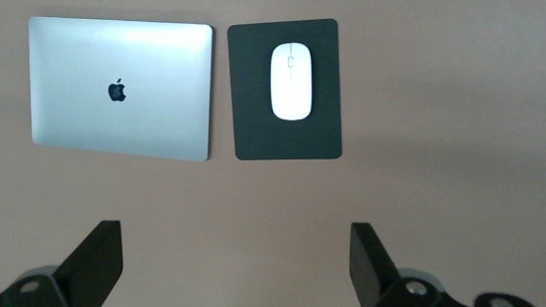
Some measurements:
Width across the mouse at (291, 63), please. About 6.0cm.
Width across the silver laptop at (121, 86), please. About 21.0cm.
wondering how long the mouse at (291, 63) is About 11.3cm.
